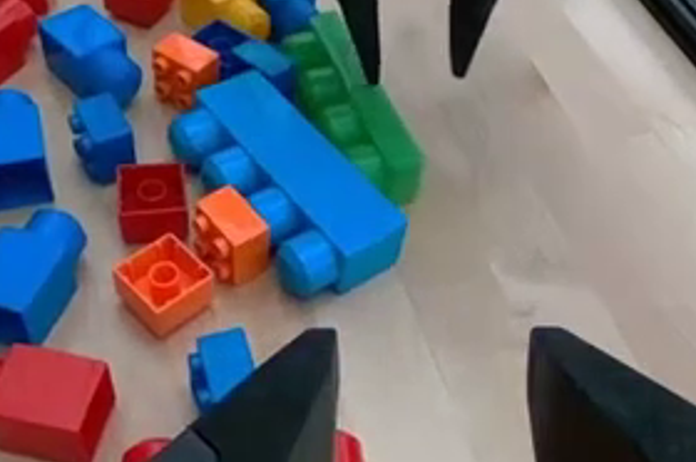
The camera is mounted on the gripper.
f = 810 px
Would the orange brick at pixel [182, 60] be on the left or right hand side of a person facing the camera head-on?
right
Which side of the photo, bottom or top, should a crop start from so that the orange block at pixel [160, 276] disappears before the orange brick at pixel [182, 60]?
bottom
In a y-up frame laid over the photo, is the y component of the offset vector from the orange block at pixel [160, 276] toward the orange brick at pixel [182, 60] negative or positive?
positive
